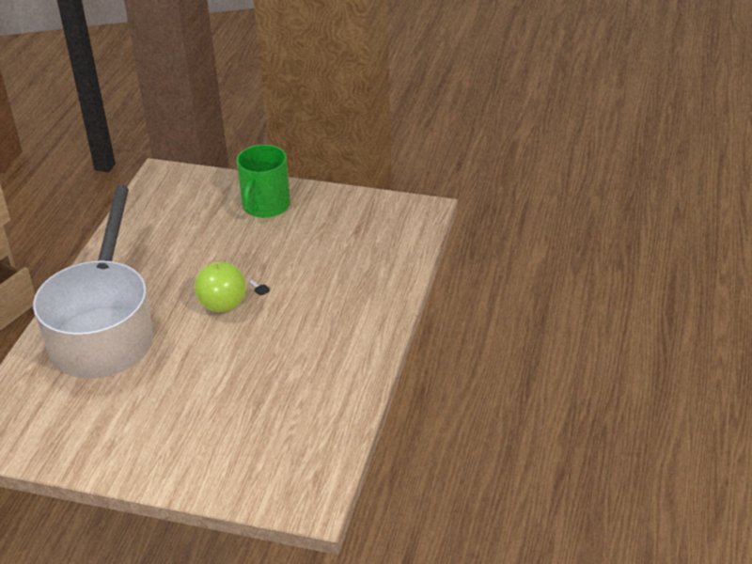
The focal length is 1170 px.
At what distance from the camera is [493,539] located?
8.695 feet

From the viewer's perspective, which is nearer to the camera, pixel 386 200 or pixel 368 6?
pixel 386 200

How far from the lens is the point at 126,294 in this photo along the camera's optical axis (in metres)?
1.89

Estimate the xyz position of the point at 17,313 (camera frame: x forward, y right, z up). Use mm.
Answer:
(3238, -990, -87)

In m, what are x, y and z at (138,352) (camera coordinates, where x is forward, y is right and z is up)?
(1.806, -0.366, -0.108)

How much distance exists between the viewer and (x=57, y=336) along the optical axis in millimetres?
1741

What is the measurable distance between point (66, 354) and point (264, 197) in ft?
1.56

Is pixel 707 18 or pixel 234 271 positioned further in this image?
pixel 707 18

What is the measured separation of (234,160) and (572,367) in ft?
4.55

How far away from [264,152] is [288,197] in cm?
9.1

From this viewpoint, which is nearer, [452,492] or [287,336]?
[287,336]

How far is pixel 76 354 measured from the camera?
1.76 m

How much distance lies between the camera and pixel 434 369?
10.061ft

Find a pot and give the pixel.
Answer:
(95, 309)

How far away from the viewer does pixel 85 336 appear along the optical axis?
1.73 metres

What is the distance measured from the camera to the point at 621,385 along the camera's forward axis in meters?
3.00

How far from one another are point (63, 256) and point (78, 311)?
1.64 meters

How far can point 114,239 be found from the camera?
1891 millimetres
